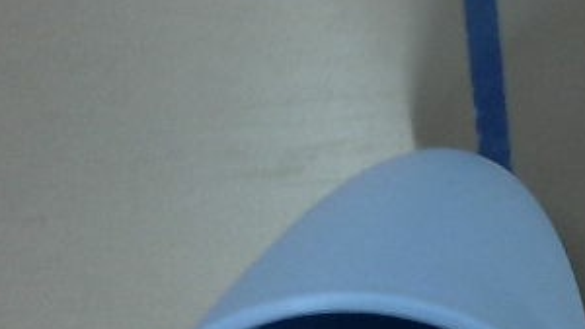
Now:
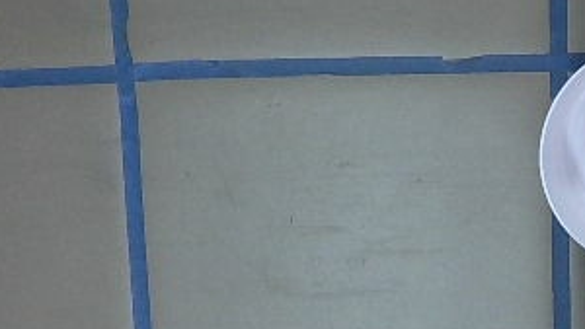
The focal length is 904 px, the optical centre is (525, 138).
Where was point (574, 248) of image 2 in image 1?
out of view
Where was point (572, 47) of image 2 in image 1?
out of view
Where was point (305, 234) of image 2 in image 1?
out of view
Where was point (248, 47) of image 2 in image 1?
out of view
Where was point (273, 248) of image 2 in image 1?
out of view
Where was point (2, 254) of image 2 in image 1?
out of view
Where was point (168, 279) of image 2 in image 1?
out of view
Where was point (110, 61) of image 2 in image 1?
out of view
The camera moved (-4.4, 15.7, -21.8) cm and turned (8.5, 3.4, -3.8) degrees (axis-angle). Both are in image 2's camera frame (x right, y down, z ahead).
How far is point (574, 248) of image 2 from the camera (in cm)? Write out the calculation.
Same point in image 1: out of view, so can't triangulate
Estimated depth ~ 50.6 cm
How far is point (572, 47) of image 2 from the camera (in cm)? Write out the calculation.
Same point in image 1: out of view, so can't triangulate
Estimated depth ~ 49.3 cm
